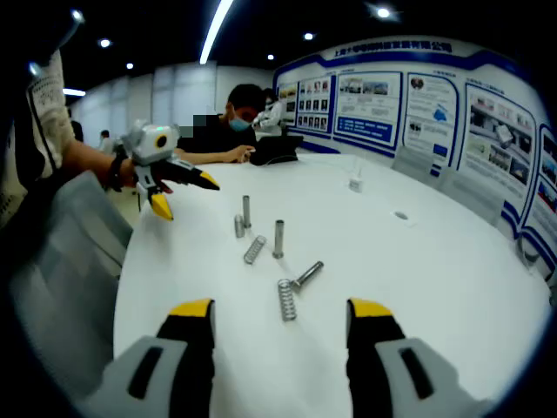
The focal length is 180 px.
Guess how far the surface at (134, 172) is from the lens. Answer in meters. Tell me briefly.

About 0.23 meters from the camera.

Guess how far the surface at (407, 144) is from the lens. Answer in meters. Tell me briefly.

About 1.64 meters from the camera.

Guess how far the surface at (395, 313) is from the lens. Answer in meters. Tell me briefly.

About 0.17 meters from the camera.

